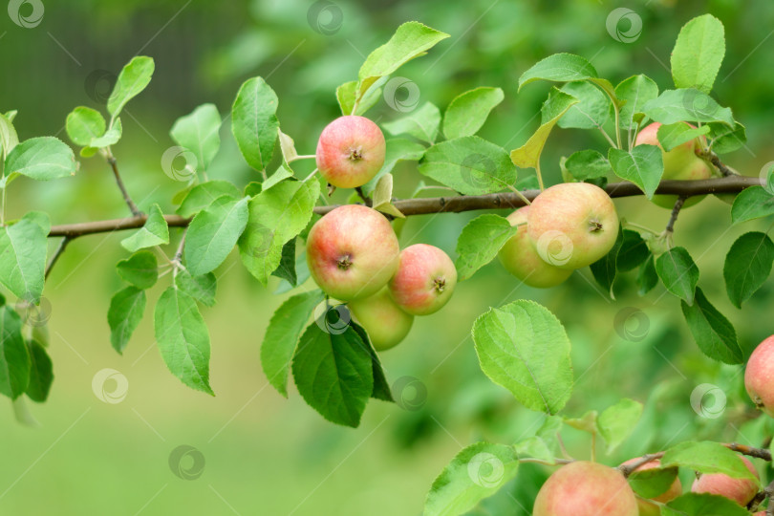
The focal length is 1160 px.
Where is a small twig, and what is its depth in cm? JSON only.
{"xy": [122, 186], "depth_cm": 76.2}
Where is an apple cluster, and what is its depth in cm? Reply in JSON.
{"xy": [372, 244], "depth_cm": 69.1}
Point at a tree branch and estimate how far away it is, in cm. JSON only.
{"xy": [450, 204], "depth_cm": 74.3}
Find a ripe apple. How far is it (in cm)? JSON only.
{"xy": [352, 252], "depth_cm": 68.2}
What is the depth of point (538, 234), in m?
0.69
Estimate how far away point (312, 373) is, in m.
0.74
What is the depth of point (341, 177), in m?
0.69
